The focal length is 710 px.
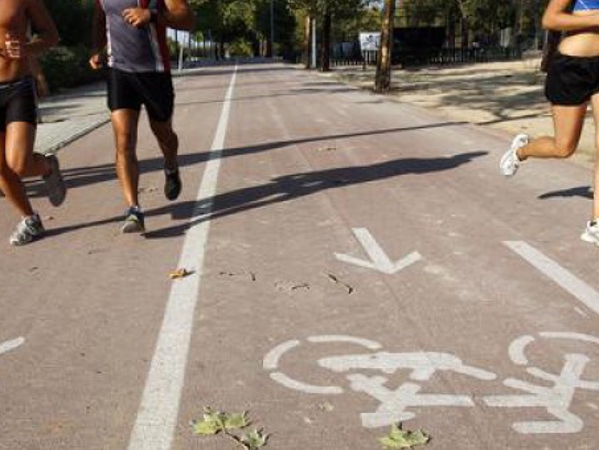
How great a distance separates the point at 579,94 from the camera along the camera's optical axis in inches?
199

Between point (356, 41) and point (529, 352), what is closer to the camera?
point (529, 352)

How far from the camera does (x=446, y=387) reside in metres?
2.96

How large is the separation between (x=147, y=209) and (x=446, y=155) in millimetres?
4292

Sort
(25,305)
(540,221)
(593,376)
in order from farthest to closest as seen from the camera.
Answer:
(540,221)
(25,305)
(593,376)

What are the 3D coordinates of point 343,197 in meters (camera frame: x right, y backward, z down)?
(0.40, -6.58, -0.25)

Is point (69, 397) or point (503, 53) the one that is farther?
point (503, 53)

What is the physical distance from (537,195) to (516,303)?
294 centimetres

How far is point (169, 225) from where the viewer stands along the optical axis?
567 cm

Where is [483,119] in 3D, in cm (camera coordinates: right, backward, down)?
(350, -1380, -201)

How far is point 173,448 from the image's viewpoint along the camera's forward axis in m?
2.53

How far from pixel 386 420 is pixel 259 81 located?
28967mm

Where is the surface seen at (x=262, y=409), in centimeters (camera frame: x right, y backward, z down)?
(-15, -278, 72)

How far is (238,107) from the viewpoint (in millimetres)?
17457

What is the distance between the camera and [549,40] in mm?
26315

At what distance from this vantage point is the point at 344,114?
49.0 ft

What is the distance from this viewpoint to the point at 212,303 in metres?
3.96

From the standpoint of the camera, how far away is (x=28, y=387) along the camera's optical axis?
2967 millimetres

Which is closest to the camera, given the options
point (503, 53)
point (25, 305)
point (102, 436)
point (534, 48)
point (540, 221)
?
point (102, 436)

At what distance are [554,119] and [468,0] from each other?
5360cm

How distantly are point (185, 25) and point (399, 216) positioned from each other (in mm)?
2274

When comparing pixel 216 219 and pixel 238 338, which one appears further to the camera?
pixel 216 219

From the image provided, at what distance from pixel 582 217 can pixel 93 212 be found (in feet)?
13.4
